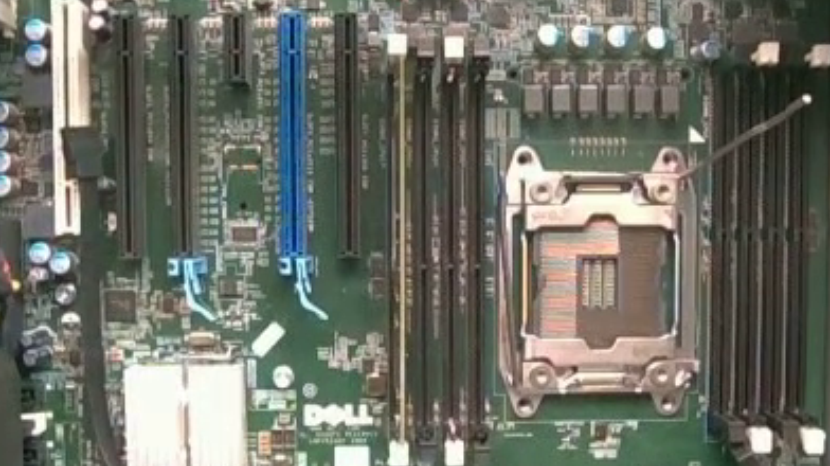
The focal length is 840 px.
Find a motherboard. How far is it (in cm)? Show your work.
Position in the image: (432, 272)
Opposite edges: (28, 257), (824, 247)
Size in pixels = √((824 - 28)² + (257 - 247)²) = 796 px
True size ≈ 30.7 cm
Depth = focal length · true size / size in pixels = 840 · 30.7 / 796 = 32.4 cm
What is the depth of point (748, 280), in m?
0.32
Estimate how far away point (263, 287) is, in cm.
32.1
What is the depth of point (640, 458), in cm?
32.8
